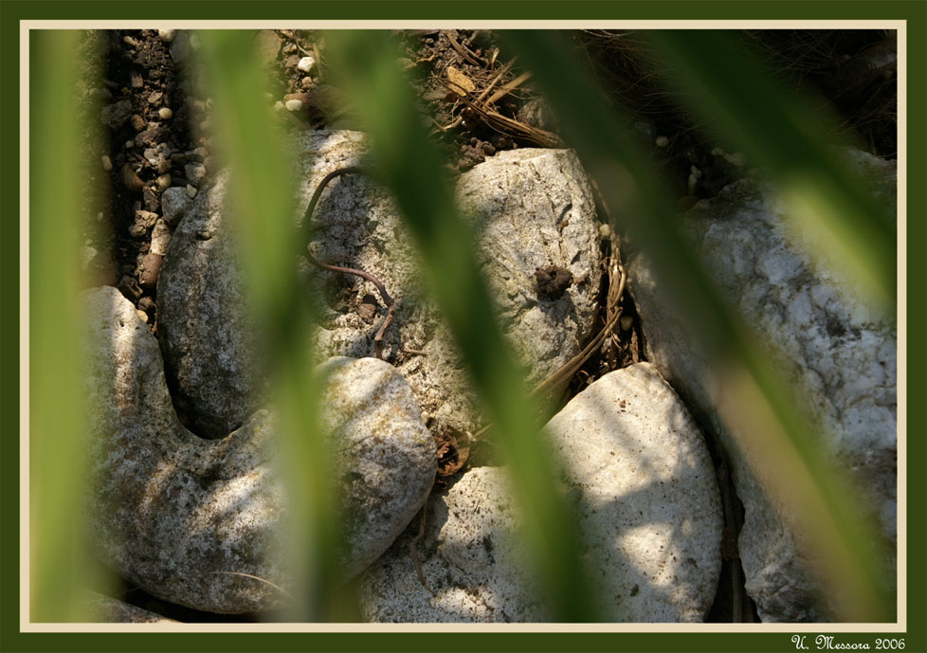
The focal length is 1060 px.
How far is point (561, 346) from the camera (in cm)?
32.8
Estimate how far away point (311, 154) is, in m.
0.33
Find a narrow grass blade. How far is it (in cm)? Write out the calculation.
Pixel: (57, 338)
Endpoints: (47, 30), (62, 618)
Size in the image = √((62 - 47)² + (618 - 30)²) = 588 px
True size ≈ 13.0 cm
Distance from the camera = focal length · true size / size in the image = 1060 · 13.0 / 588 = 23.4 cm
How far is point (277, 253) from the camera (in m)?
0.23
